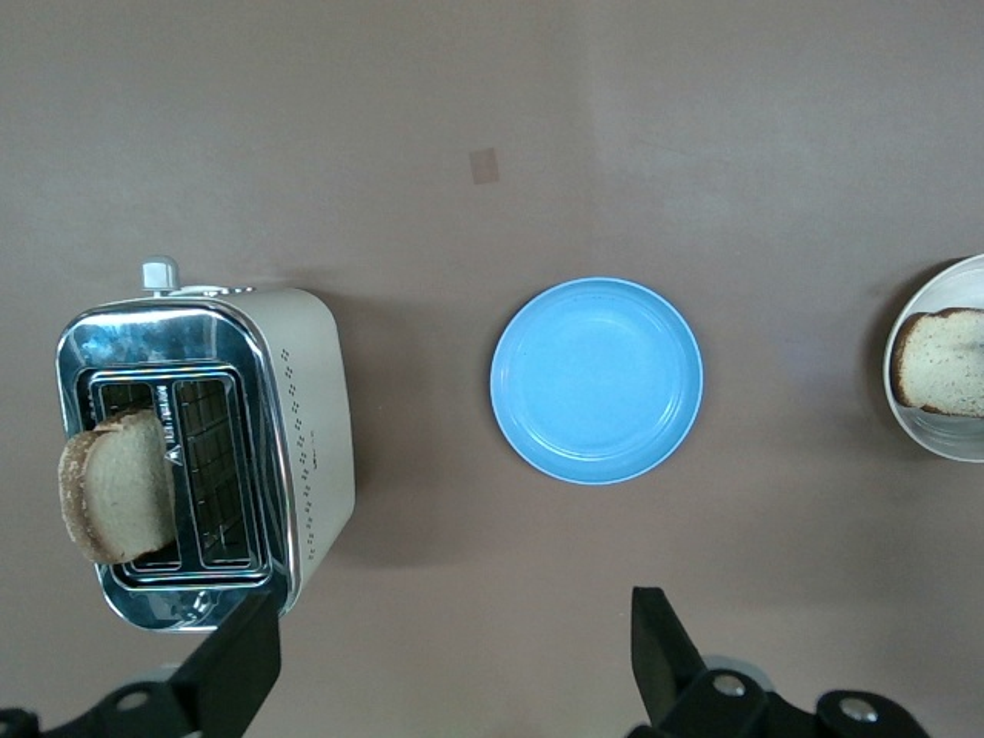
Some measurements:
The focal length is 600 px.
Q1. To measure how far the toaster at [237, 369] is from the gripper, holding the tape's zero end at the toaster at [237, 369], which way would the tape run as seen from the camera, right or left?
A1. Right.

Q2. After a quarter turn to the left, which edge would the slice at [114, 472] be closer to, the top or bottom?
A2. Bottom.

